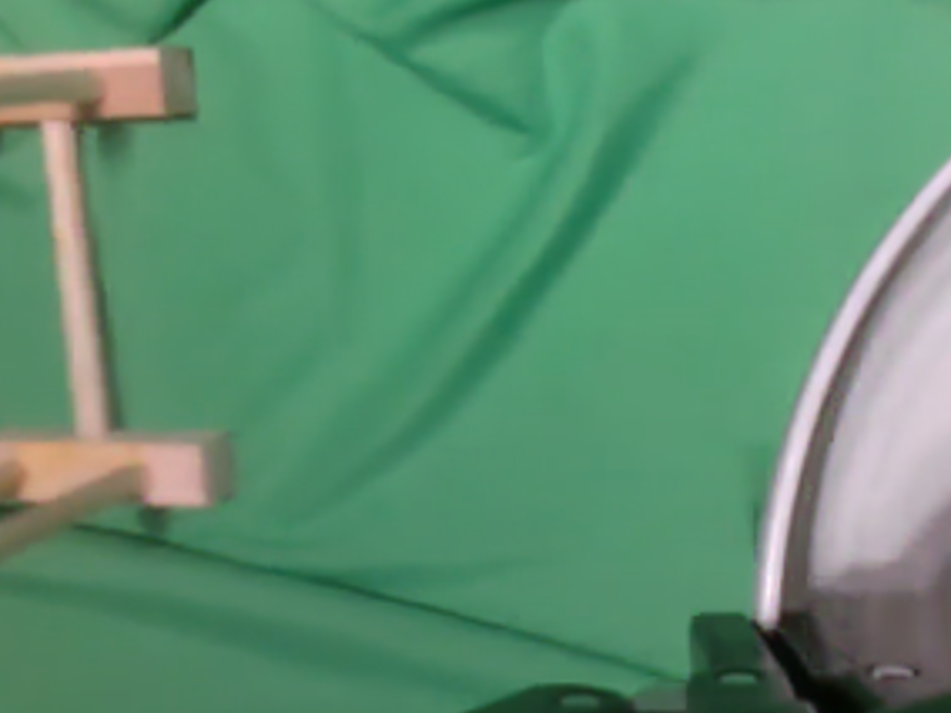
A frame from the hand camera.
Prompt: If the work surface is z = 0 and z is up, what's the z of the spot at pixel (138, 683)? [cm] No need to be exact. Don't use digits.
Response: Zero centimetres.

